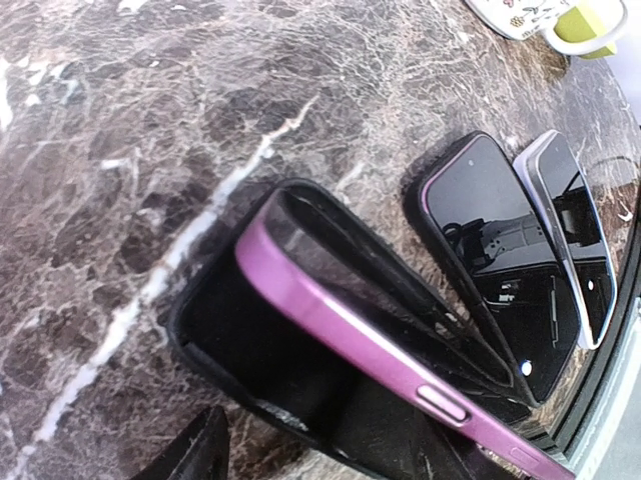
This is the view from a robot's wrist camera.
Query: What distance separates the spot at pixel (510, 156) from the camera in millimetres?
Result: ~183 millimetres
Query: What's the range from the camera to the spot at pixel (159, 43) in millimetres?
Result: ~118 millimetres
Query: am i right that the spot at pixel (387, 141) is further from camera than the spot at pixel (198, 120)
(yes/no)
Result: Yes
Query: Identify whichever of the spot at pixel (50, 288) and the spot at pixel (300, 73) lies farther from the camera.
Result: The spot at pixel (300, 73)
